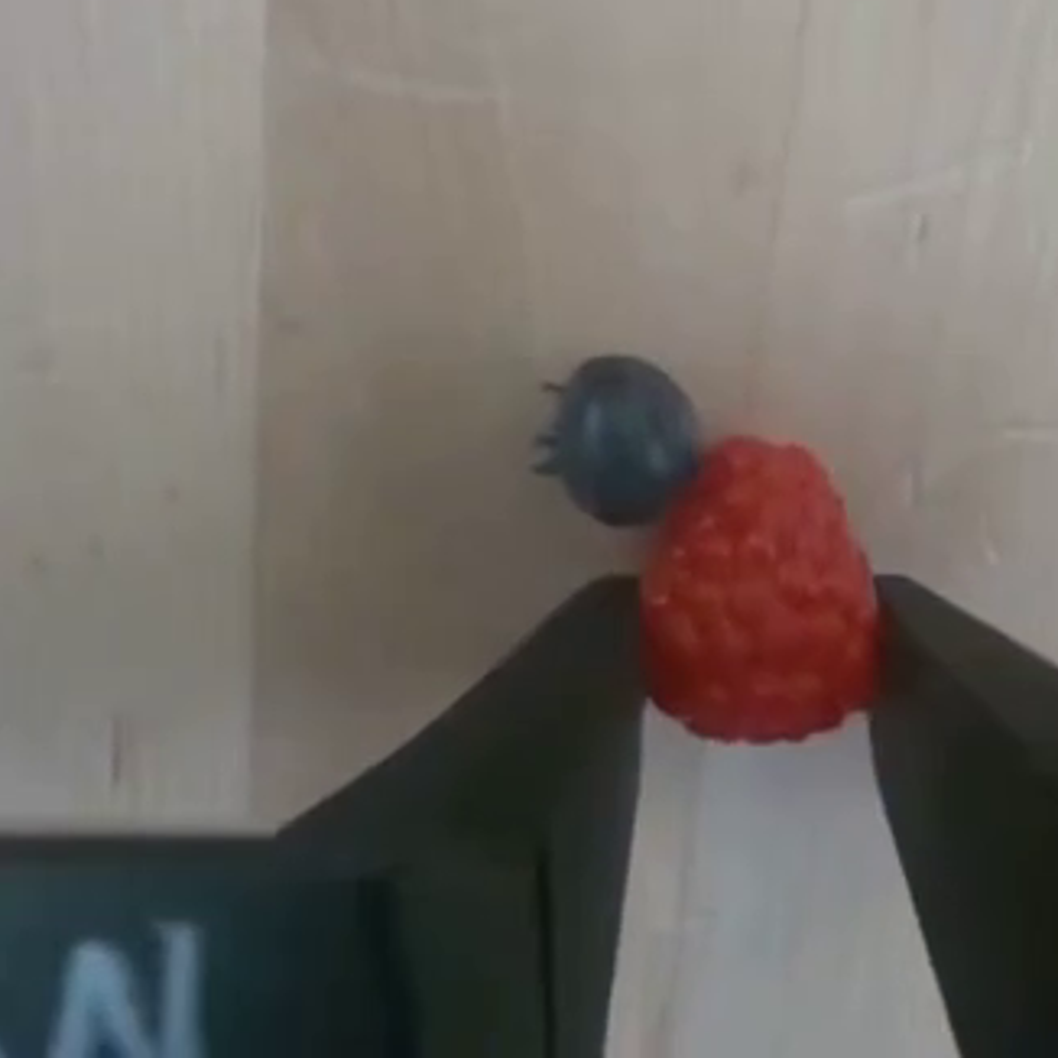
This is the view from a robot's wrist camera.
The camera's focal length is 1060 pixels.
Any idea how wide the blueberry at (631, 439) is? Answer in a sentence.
To fit around the blueberry at (631, 439), the fingers should spread 1.5 centimeters.
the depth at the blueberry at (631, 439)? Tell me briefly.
The blueberry at (631, 439) is at a depth of 9.4 centimeters.
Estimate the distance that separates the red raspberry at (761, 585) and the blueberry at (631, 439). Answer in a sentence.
A straight line from the red raspberry at (761, 585) to the blueberry at (631, 439) would be 1.7 centimeters long.
